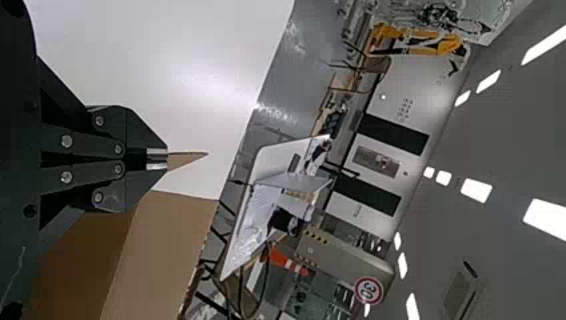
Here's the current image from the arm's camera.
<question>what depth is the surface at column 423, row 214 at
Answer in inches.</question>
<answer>288.8 in</answer>
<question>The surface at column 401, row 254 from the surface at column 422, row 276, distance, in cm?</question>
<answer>252.2 cm</answer>
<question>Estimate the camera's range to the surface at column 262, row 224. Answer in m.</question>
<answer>1.367 m</answer>
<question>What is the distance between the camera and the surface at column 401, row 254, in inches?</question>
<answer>307.4 in</answer>
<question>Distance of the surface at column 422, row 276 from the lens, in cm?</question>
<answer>538.3 cm</answer>
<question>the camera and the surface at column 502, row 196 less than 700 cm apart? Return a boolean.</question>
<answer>True</answer>
